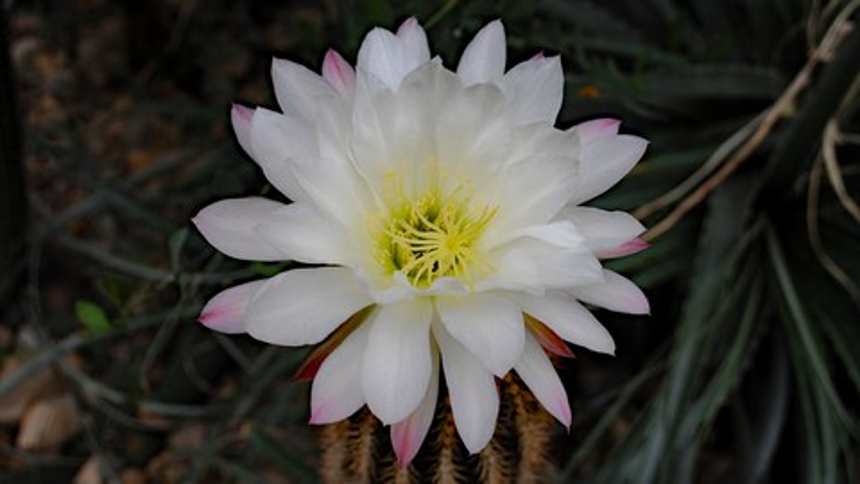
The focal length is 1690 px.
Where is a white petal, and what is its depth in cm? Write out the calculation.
Position in the image: (468, 391)
Edges: (441, 325), (484, 445)
Size in pixels = √((484 - 441)² + (445 - 325)²) = 127 px
Actual size ≈ 3.5 cm
Depth = focal length · actual size / size in pixels = 1690 · 3.5 / 127 = 46.6 cm
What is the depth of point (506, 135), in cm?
47.4
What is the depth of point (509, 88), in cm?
48.3
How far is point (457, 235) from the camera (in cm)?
48.5
